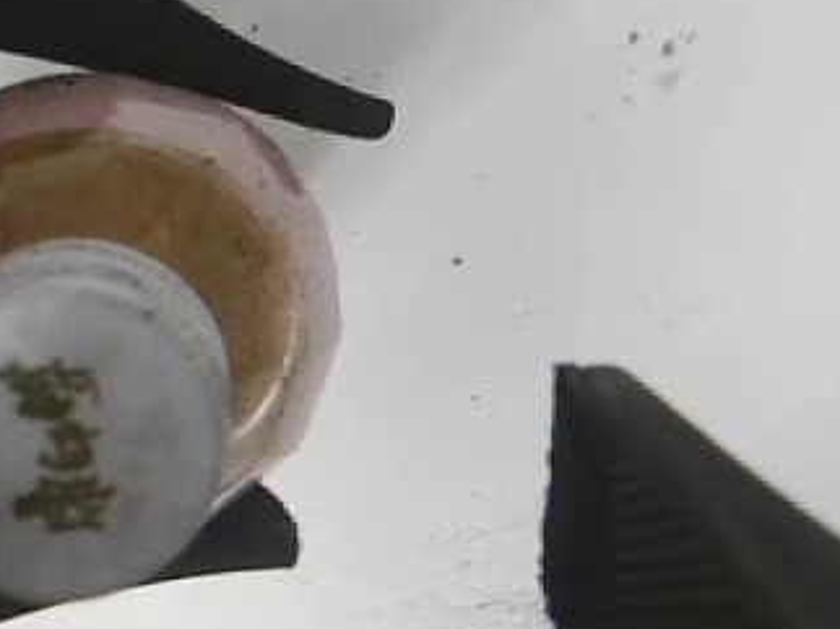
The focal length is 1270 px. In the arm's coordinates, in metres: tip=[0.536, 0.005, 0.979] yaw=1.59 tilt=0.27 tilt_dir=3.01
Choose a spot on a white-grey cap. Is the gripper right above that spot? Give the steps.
White-grey cap: at (63, 450)
Spot straight below the gripper: (236, 472)
Offset right in the image ~ -0.016 m
Offset up in the image ~ 0.003 m
Image right, in the arm's axes = (cos(yaw), sin(yaw)) = (cos(1.59), sin(1.59)) = (-0.019, 1.000)
Image up, in the arm's axes = (-sin(yaw), cos(yaw)) = (-1.000, -0.019)
Move = offset right * image right + offset up * image up = -0.016 * (-0.019, 1.000) + 0.003 * (-1.000, -0.019) = (-0.003, -0.016) m
Target = tip + move = (0.536, 0.005) + (-0.003, -0.016) = (0.533, -0.011) m
Length of the move = sqrt((-0.003)**2 + (-0.016)**2) = 0.016 m
Lined up (within 0.02 m)? 0.016 < 0.02, so yes
